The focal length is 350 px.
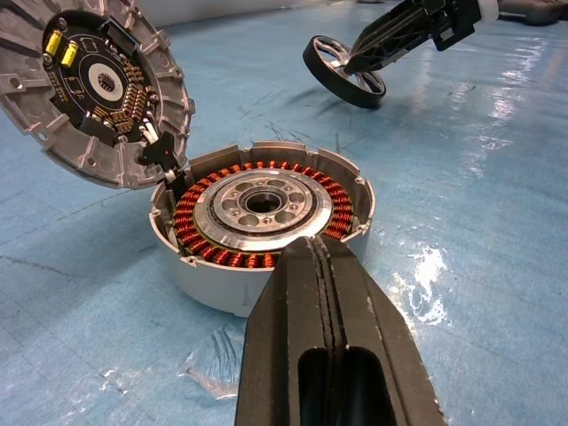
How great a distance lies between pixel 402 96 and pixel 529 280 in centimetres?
24.4

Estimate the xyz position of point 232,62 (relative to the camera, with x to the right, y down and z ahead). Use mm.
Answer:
(-68, -204, 462)

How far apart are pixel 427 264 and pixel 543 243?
0.222 ft

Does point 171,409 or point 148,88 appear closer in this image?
point 171,409

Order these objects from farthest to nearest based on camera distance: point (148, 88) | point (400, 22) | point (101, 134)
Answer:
point (400, 22)
point (148, 88)
point (101, 134)

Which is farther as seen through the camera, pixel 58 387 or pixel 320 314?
pixel 58 387

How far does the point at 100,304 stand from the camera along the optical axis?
0.152m

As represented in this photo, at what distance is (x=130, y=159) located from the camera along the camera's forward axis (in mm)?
153

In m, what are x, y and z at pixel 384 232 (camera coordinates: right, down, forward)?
(0.053, 0.009, 0.185)

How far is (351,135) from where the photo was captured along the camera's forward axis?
27.8 centimetres

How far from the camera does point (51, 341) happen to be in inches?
5.47

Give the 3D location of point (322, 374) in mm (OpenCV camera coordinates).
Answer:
(7, 28, 62)

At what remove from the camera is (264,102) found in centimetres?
33.8

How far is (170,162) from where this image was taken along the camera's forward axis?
0.169 m

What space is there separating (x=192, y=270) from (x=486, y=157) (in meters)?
0.228

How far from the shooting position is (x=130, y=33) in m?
0.163

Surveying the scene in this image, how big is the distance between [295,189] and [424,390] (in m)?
0.110

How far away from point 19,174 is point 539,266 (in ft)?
1.030

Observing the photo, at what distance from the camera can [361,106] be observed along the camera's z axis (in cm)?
32.0

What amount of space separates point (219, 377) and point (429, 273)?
4.02 inches

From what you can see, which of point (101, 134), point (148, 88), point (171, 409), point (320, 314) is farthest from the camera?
point (148, 88)

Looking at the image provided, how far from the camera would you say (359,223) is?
15.2 centimetres
